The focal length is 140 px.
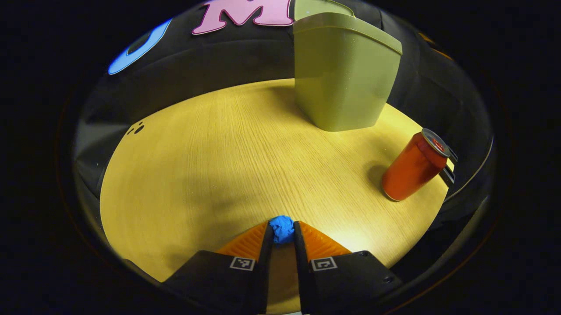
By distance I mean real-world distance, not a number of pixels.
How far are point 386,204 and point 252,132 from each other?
27.4cm

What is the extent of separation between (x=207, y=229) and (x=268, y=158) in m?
0.147

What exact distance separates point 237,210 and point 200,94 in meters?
0.544

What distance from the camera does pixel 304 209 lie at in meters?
0.161

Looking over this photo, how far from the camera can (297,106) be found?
0.340 meters

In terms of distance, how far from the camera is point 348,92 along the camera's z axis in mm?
195

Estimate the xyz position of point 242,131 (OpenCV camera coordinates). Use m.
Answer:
(-0.076, -0.067, 0.265)

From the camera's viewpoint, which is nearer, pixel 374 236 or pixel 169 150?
pixel 374 236

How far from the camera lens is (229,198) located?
6.65 inches

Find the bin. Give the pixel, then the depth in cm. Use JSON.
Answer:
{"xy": [344, 74], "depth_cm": 16.7}

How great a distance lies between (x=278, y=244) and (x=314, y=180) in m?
0.109

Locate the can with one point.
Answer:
(414,166)

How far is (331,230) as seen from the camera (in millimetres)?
141

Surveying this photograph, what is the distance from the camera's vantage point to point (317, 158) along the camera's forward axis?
218 millimetres

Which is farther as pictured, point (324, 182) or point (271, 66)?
point (271, 66)

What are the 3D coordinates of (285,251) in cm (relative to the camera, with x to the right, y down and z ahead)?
(0.5, 10.4, 11.6)

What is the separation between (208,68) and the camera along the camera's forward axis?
343 mm

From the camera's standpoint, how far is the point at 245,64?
0.389 metres

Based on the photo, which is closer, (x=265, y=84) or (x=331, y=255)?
(x=331, y=255)
